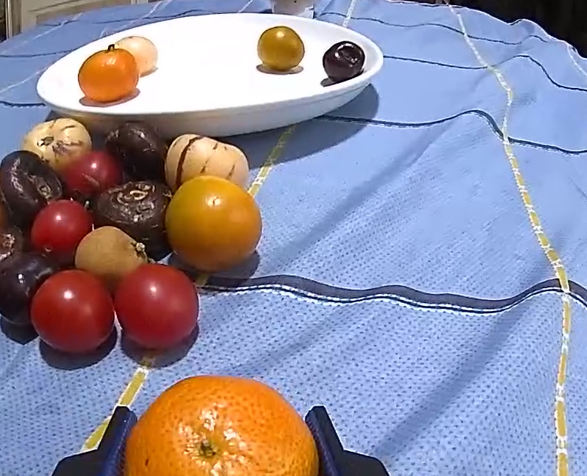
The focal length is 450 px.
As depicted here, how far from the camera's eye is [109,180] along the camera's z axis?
0.688 feet

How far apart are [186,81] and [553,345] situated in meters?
0.307

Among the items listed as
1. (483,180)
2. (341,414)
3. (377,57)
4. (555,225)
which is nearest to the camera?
(341,414)

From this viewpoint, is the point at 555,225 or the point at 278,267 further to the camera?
the point at 555,225

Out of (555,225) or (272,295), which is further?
(555,225)

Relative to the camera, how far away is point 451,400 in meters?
0.135

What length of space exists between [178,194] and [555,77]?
0.433m

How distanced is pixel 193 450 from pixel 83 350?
0.076 metres

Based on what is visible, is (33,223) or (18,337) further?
(33,223)

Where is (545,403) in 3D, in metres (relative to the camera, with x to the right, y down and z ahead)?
(0.090, 0.053, 0.132)

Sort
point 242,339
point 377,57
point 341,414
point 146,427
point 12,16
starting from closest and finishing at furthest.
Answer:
1. point 146,427
2. point 341,414
3. point 242,339
4. point 377,57
5. point 12,16

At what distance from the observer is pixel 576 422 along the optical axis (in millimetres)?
127

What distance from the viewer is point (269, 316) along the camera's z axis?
164mm

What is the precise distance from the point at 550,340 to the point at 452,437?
0.199 ft

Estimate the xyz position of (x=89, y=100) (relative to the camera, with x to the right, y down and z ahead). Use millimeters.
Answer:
(-145, -107, 301)

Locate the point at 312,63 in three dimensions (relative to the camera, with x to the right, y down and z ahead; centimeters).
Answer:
(2.0, -14.8, 36.5)

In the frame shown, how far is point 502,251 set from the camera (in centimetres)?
19.8

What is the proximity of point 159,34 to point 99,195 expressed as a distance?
270 millimetres

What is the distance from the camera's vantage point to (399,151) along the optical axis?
0.261 m

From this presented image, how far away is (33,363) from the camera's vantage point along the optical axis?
0.472 ft

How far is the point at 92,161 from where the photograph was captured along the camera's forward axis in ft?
0.690

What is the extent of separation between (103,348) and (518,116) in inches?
12.74

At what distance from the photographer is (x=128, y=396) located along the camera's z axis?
0.445 feet
